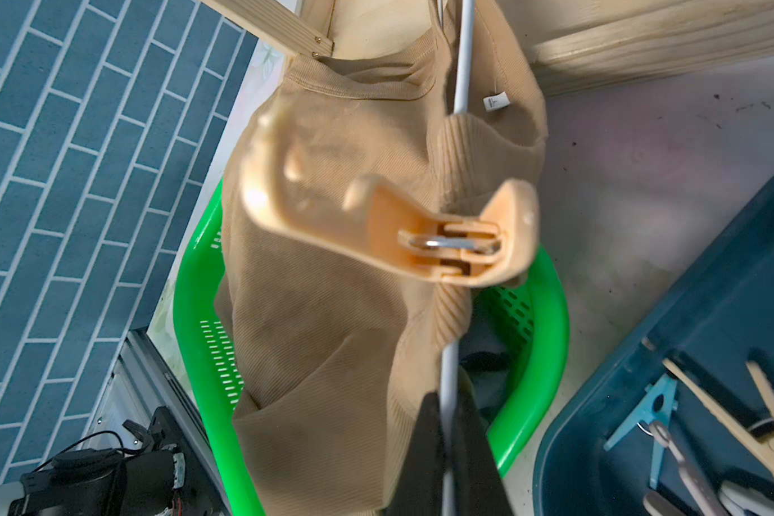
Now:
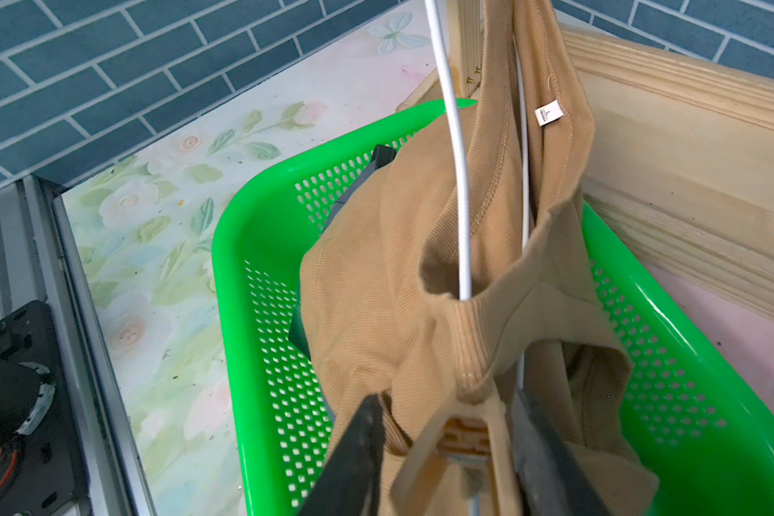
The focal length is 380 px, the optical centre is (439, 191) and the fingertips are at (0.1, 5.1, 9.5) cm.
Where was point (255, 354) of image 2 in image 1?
[215, 382]
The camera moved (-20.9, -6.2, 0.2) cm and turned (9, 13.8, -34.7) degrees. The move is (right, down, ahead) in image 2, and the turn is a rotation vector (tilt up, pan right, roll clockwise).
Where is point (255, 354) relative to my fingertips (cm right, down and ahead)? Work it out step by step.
In image 1: (215, 382)
Lens distortion: small
Without the rotation = (215, 382) rotated by (-9, -13.8, 34.7) degrees = (-75, 263)
Parallax in x = -75 - 255 = -330 px
Pixels from centre = -75 - 439 = -514 px
Depth = (focal length * move right - pixels from centre * move ahead) / parallax = (380 * (-20.9) - (-514) * 0.2) / (-330) = (-7942 - (-102.8)) / (-330) = -7839.2 / (-330) = 23.8 cm
Right of the camera ~ -11.6 cm
Down from the camera ~ 9.6 cm
Offset = (right, down, depth) - fingertips = (-11.6, 9.6, 23.8) - (0.1, 5.1, 9.5) = (-11.7, 4.5, 14.3) cm
Is that point where the fingertips would close? no
